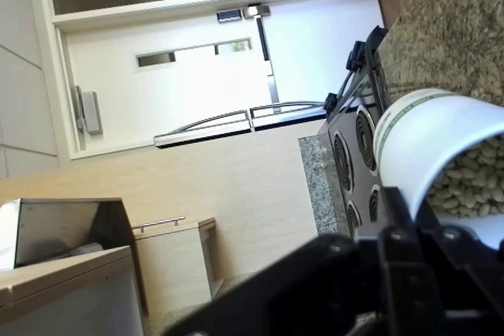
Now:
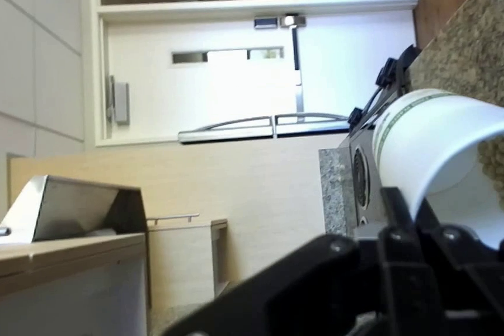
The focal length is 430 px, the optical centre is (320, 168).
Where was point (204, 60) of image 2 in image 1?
[171, 60]
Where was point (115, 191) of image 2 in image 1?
[95, 204]
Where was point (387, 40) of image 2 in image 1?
[353, 21]
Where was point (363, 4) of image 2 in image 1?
out of view
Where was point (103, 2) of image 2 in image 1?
[57, 12]
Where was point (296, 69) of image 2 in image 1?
[266, 59]
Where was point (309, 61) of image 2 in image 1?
[278, 50]
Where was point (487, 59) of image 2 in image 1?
[453, 35]
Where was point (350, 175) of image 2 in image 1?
[333, 160]
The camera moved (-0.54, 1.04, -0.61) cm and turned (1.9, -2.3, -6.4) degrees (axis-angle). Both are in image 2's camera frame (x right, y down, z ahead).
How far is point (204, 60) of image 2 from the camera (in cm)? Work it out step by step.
Same point in image 1: (171, 60)
Lens distortion: small
Without the rotation = (171, 60) rotated by (-1.9, 2.3, 6.4) degrees = (203, 62)
Disparity in y = 62 - 60 = 2 px, too small to triangulate
Depth ≈ 275.7 cm
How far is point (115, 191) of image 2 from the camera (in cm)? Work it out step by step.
Same point in image 1: (95, 204)
Lens distortion: small
Without the rotation = (95, 204) rotated by (-1.9, 2.3, 6.4) degrees = (113, 194)
Disparity in y = 194 - 191 = 3 px, too small to triangulate
Depth ≈ 123.7 cm
